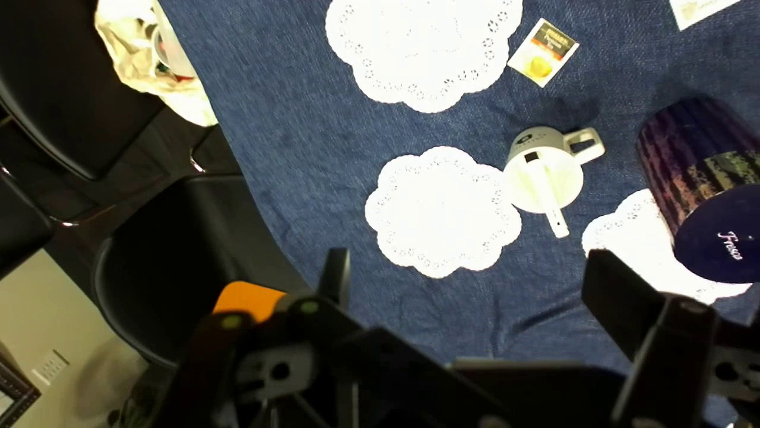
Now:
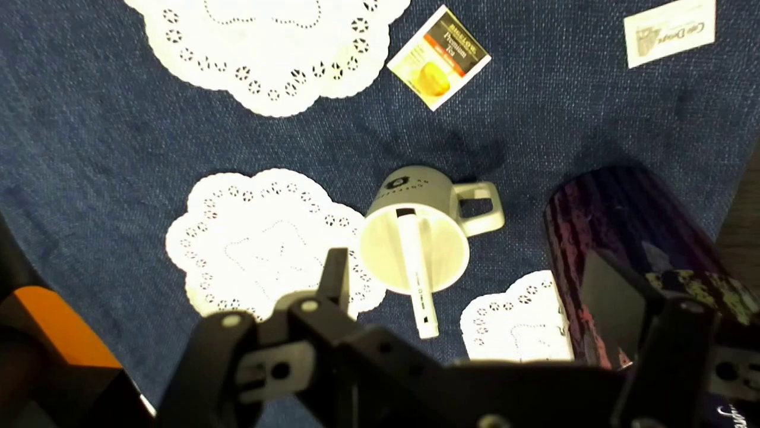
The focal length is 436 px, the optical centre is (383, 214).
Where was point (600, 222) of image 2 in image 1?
[674, 138]
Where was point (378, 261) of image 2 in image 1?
[517, 195]
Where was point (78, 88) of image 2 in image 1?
[309, 118]
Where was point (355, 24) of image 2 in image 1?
[484, 42]
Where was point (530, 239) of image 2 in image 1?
[628, 167]
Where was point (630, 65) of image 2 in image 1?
[681, 28]
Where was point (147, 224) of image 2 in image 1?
[349, 202]
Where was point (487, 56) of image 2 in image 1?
[575, 43]
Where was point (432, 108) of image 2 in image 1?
[541, 85]
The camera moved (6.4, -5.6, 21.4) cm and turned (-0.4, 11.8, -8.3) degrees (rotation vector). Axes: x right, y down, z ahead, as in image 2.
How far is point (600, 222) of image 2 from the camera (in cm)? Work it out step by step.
Same point in image 1: (674, 138)
Lens distortion: small
Corrected for the turn = (674, 138) rotated by (0.4, -11.8, 8.3) degrees = (566, 175)
Disparity in y = 175 - 222 = -47 px
Pixels from centre = 175 - 214 = -39 px
Depth = (focal length × move down - pixels from centre × move ahead) / disparity = (436 × (-5.6) - (-39) × 21.4) / (-47) = (-2441.6 - (-834.6)) / (-47) = -1607 / (-47) = 34.2 cm
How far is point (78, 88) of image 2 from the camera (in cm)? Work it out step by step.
Same point in image 1: (309, 118)
Lens distortion: small
Corrected for the turn = (309, 118) rotated by (0.4, -11.8, 8.3) degrees = (228, 92)
Disparity in x = 228 - 78 = 150 px
Pixels from centre = 228 - 383 = -155 px
Depth = (focal length × move right - pixels from centre × move ahead) / disparity = (436 × 6.4 - (-155) × 21.4) / 150 = (2790.4 - (-3317)) / 150 = 6107.4 / 150 = 40.7 cm
